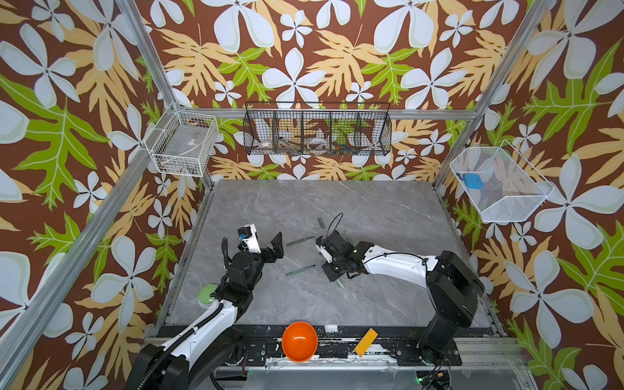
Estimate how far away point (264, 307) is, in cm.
84.9
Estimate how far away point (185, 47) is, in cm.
78.7
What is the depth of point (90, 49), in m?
0.60
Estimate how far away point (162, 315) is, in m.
0.88
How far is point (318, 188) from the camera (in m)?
1.22
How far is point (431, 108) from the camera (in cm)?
94.4
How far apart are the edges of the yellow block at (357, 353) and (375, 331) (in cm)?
9.0
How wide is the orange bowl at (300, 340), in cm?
11.2
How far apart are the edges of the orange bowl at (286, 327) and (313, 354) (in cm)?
11.4
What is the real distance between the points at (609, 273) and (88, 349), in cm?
121.6
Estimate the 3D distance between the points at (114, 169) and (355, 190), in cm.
94.1
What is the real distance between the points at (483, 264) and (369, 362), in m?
0.59
